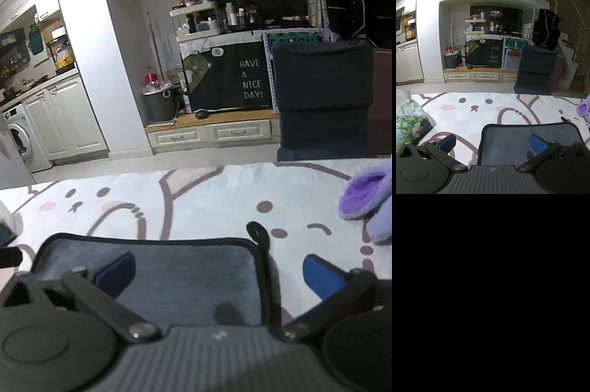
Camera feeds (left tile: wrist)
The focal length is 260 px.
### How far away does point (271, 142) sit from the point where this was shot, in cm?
185.2cm

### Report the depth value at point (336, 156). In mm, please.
850mm

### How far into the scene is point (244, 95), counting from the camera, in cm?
176.4cm

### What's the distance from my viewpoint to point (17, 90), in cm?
248.1cm

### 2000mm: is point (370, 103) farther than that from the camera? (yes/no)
No

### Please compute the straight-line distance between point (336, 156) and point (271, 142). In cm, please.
103.4cm

